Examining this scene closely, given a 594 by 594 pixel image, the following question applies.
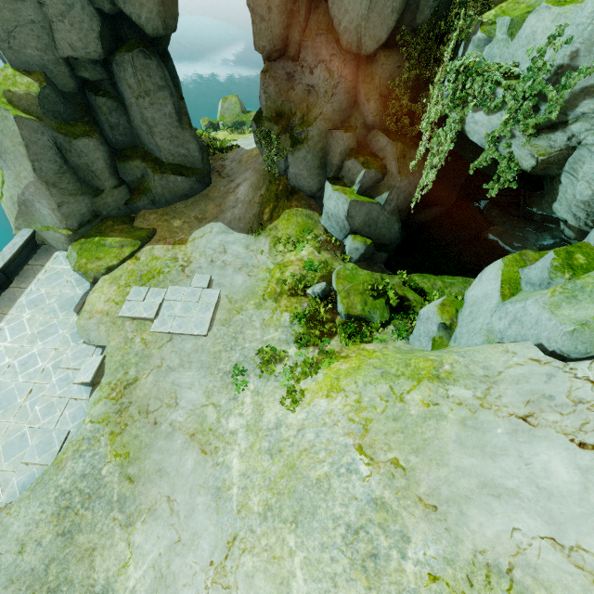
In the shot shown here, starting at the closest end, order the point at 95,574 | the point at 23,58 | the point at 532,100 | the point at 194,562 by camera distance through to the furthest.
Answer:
the point at 532,100 < the point at 194,562 < the point at 95,574 < the point at 23,58

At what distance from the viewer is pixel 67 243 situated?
15.7m

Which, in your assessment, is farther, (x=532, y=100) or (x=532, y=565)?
(x=532, y=100)

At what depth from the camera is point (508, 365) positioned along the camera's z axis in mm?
6039

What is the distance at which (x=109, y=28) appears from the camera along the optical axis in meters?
13.1

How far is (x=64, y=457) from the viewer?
9984 mm

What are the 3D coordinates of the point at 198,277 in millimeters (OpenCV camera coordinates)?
(-4672, -899, 14039)

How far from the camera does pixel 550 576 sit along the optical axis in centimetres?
423

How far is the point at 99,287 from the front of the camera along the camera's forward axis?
45.8 feet

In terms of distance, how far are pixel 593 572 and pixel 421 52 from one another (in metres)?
14.2

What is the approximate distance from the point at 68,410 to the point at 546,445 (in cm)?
1426

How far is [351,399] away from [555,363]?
14.2ft

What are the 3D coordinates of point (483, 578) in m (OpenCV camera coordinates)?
(2.86, 4.33, 4.56)

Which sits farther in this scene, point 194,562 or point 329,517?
point 194,562

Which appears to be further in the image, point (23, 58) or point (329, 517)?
point (23, 58)

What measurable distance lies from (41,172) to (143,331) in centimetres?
913

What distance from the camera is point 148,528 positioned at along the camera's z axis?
28.3ft

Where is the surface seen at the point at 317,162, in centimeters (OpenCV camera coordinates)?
(95, -611, 1353)

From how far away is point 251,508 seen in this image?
25.6ft

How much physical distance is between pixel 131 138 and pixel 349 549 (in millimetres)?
19945

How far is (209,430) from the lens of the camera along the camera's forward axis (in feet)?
32.6

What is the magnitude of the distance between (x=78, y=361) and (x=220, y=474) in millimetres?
7935

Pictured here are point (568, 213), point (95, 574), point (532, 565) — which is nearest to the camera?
point (532, 565)
